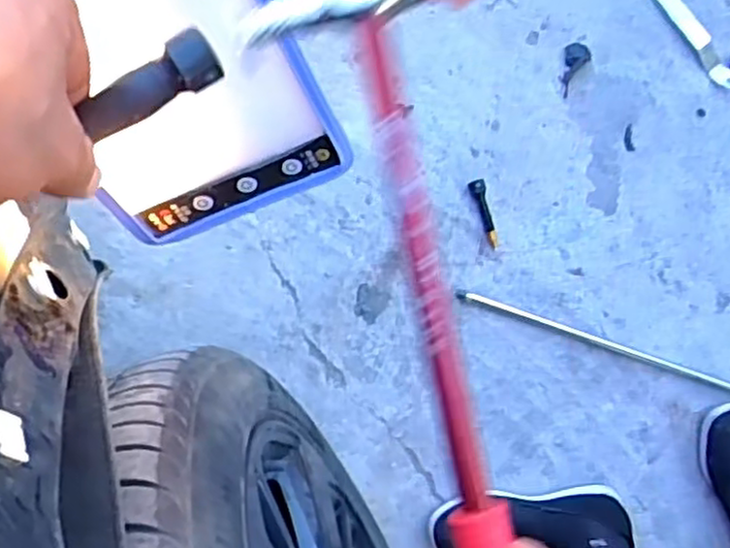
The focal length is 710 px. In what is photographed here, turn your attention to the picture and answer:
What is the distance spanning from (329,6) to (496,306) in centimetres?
70.4

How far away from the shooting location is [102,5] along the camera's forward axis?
1.246 ft

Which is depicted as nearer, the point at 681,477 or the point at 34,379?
the point at 34,379

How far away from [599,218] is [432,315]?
0.728 meters

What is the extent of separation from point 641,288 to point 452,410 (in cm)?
75.2

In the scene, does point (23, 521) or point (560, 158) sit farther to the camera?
point (560, 158)

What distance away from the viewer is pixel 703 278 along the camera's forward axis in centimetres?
91.1

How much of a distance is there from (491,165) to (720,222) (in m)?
0.311

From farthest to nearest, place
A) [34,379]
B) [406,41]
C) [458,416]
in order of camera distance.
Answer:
[406,41], [34,379], [458,416]

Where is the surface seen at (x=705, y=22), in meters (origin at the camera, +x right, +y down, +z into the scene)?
(0.435, -0.321, 0.902)

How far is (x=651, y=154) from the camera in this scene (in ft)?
2.942

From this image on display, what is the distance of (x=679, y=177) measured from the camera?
0.902 metres

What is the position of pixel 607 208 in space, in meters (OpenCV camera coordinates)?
(0.311, -0.084, 0.906)

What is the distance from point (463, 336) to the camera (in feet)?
3.015

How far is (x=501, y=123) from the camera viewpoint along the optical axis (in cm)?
89.4

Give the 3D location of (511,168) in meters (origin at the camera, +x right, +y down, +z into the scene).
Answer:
(0.185, -0.133, 0.897)

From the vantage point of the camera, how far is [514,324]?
0.918 m

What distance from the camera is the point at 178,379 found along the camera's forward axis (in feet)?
1.662

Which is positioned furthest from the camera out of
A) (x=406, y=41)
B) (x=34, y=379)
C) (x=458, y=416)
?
(x=406, y=41)

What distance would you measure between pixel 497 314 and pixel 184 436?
0.548 meters

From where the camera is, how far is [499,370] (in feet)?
3.018

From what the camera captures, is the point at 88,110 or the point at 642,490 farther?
the point at 642,490

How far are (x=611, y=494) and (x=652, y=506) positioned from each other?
6.0 cm
